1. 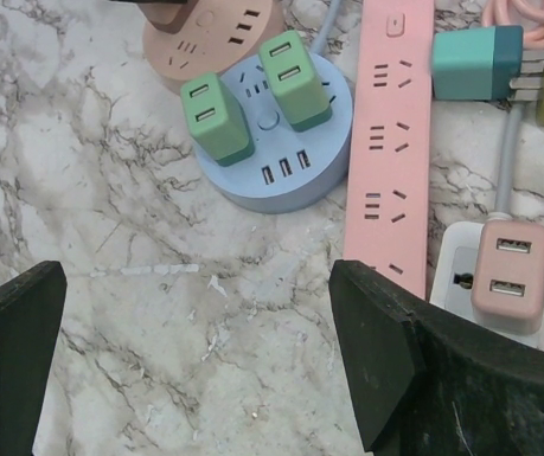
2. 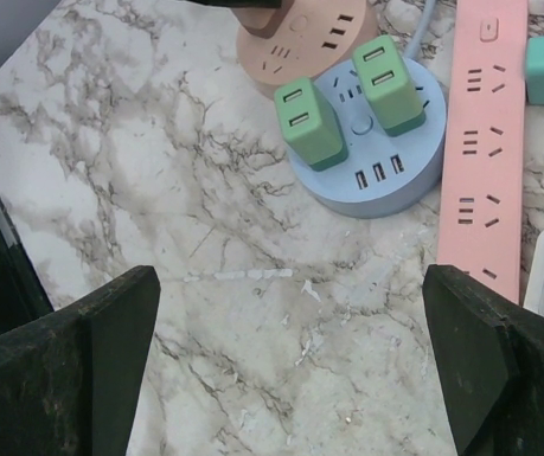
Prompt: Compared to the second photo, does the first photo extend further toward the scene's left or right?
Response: Right

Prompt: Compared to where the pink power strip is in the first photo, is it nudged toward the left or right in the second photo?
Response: Right

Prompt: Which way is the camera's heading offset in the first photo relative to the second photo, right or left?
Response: Right

